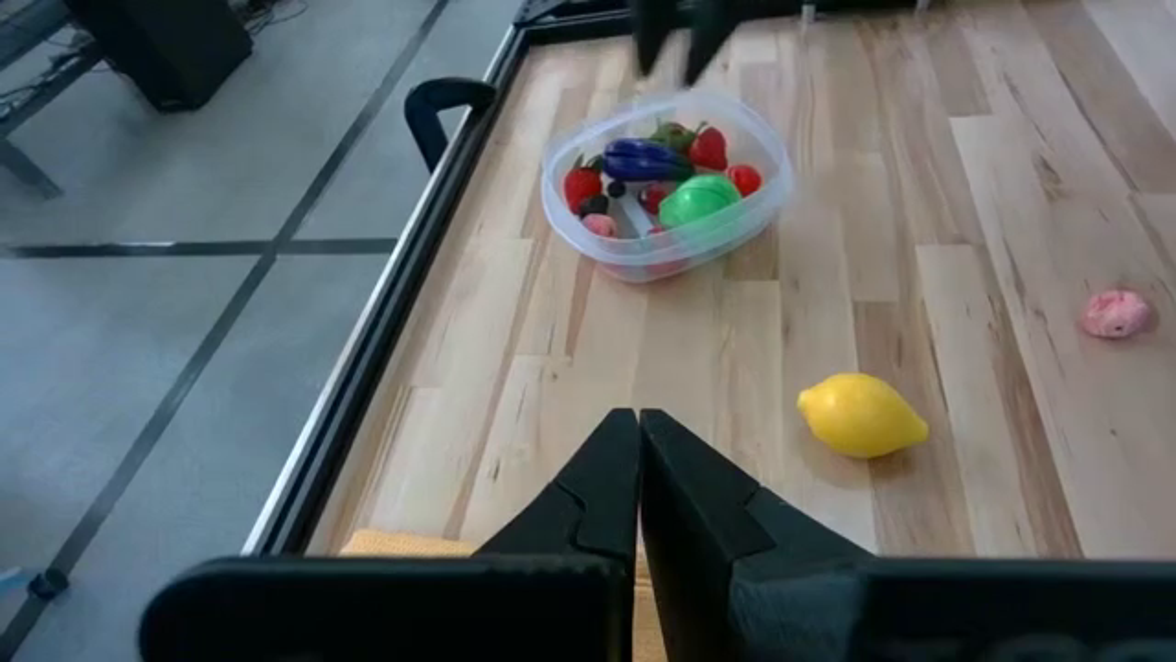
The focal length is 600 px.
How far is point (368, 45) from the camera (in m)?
3.061
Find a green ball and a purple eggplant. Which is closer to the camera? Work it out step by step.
Green ball: at (708, 192), depth ≈ 41.0 cm
Purple eggplant: at (638, 159), depth ≈ 46.4 cm
Depths: 41.0 < 46.4
Answer: green ball
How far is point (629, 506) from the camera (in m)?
0.068
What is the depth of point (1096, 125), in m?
0.442
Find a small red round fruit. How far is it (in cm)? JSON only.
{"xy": [745, 177], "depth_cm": 44.0}
